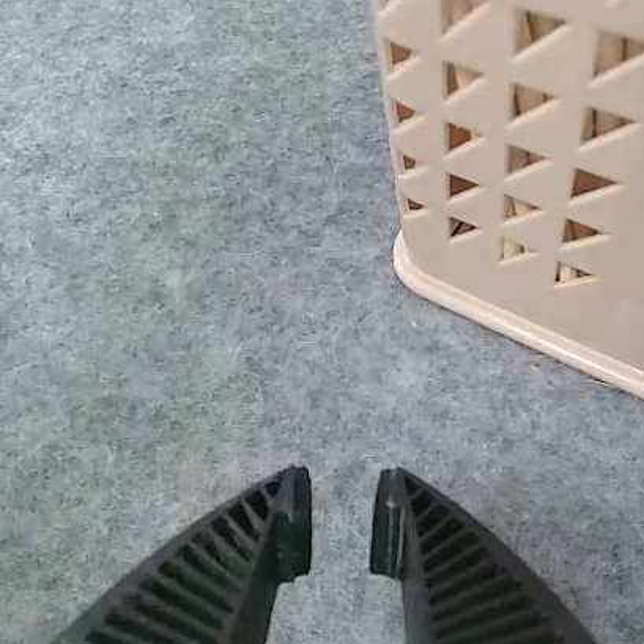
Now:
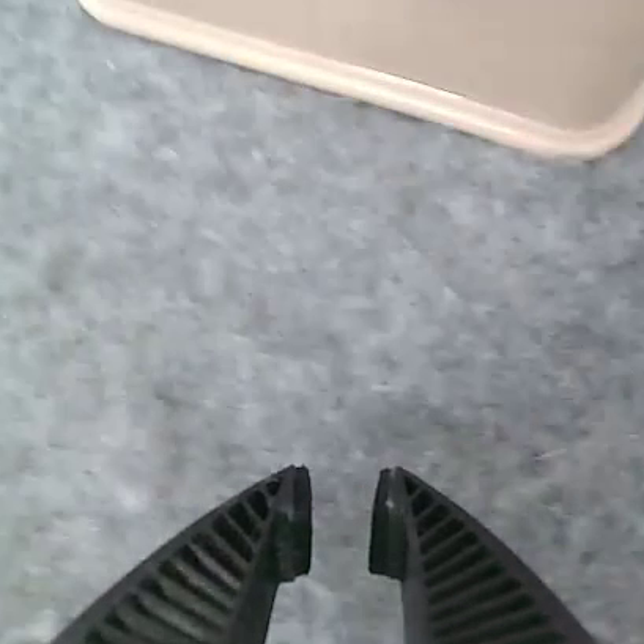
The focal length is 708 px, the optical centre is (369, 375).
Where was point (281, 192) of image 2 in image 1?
[540, 451]
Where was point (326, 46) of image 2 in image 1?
[603, 344]
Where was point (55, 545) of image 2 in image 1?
out of view
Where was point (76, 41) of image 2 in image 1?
[388, 300]
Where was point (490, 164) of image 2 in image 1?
out of view
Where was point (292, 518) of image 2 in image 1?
on the gripper
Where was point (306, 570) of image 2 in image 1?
on the gripper
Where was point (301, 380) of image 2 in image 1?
hidden
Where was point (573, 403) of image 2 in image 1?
out of view
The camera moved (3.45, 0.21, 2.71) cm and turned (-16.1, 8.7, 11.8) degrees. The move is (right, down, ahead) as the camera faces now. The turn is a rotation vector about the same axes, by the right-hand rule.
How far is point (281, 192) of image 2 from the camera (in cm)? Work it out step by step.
In image 1: (540, 451)
Lens distortion: small
With the camera's turn undone = (540, 451) rotated by (16.1, -8.7, -11.8) degrees = (422, 227)
Shift in x = 422 - 281 = 141 px
Pixels from centre = 422 - 369 = 53 px
Depth = (focal length * move right - pixels from centre * move ahead) / shift = (708 * 3.45 - 53 * 2.71) / 141 = (2442.6 - 143.63) / 141 = 2298.97 / 141 = 16.3 cm
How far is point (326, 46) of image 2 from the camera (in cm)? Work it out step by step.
In image 1: (603, 344)
Lens distortion: small
With the camera's turn undone = (603, 344) rotated by (16.1, -8.7, -11.8) degrees = (467, 104)
Shift in x = 467 - 326 = 141 px
Pixels from centre = 467 - 369 = 98 px
Depth = (focal length * move right - pixels from centre * move ahead) / shift = (708 * 3.45 - 98 * 2.71) / 141 = (2442.6 - 265.58) / 141 = 2177.02 / 141 = 15.4 cm
